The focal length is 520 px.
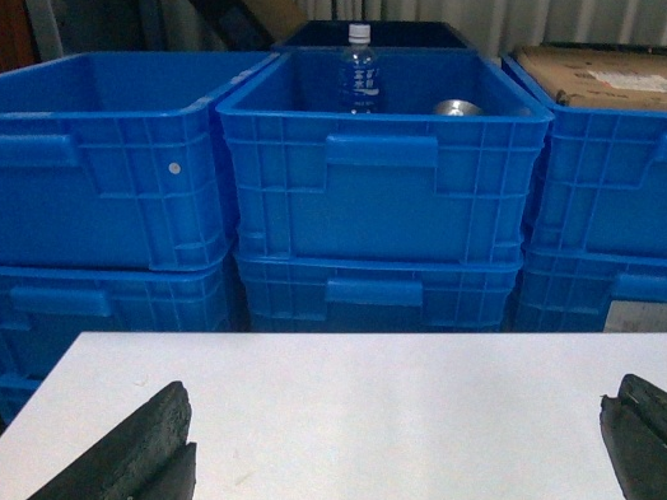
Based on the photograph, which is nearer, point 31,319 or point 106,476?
point 106,476

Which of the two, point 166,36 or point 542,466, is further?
point 166,36

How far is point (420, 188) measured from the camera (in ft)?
1.639

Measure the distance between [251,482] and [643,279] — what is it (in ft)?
1.499

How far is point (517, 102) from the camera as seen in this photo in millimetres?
539

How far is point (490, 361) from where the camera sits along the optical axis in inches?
18.82

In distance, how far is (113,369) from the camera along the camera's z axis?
48.4cm

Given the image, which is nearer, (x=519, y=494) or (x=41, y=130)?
(x=519, y=494)

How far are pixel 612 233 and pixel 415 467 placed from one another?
344 millimetres

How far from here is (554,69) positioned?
27.52 inches

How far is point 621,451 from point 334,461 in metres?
0.304

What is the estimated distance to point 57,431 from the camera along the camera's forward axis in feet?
1.385

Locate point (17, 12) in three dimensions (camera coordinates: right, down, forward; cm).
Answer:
(-50.0, -37.8, 85.6)

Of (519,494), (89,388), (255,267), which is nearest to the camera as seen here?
(519,494)

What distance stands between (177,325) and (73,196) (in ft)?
0.532

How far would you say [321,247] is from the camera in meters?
0.545

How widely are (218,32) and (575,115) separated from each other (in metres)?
1.005

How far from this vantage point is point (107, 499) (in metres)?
0.072

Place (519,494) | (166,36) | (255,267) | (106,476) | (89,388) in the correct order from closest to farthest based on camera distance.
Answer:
(106,476), (519,494), (89,388), (255,267), (166,36)

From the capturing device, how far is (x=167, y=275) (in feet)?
1.723

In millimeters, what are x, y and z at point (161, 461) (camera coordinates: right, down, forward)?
(-29, 36, 86)

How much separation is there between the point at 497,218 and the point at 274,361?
26.0cm

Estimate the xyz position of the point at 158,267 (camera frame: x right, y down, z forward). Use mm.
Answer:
(-174, 18, 523)
